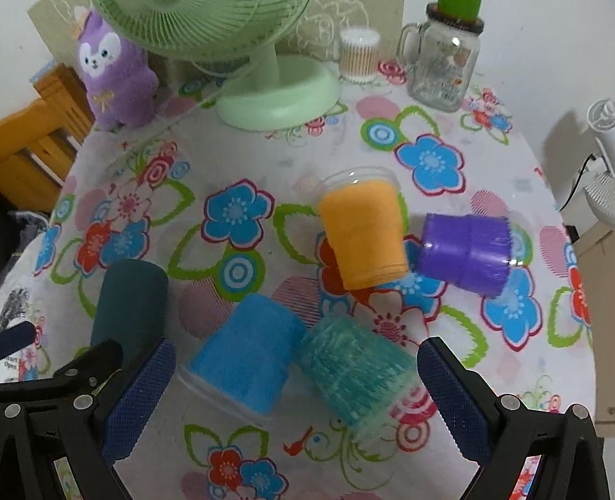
**Quick one: depth of the spot at column 271, row 397 in millimeters? Answer in a sentence.**
That's 174 mm.

**Quick one: depth of the spot at column 452, row 141 in millimeters? Answer in a sentence.**
That's 317 mm.

**Quick one: depth of the spot at column 262, row 31 in millimeters? Answer in a sentence.**
That's 198 mm.

**Quick one: depth of the spot at column 211, row 303 in millimeters? Answer in a sentence.**
That's 253 mm.

**Quick one: depth of the spot at column 423, row 163 in millimeters? Answer in a sentence.**
That's 303 mm.

**Quick one: depth of the spot at column 333, row 295 in millimeters? Answer in a sentence.**
That's 248 mm.

**How far off is the spot at column 271, row 397 from the spot at column 211, row 303 in millimeters? Tell me briefly.**
~113 mm

**Tell me the distance from the viewpoint to the spot at column 171, row 215. (in millimeters) Answer in a sentence.**
I'd estimate 299 mm.

